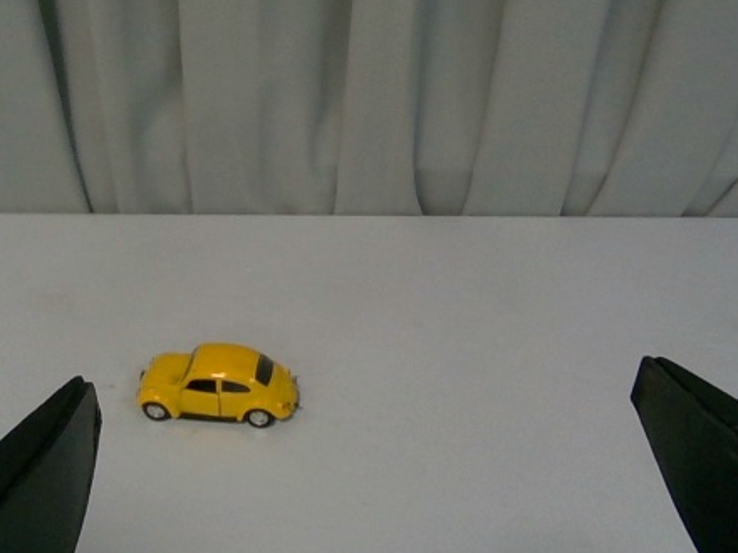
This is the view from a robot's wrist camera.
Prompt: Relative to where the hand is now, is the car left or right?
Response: left

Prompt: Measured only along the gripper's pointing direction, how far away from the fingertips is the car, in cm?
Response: ~23.6 cm

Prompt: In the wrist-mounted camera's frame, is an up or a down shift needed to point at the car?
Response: down

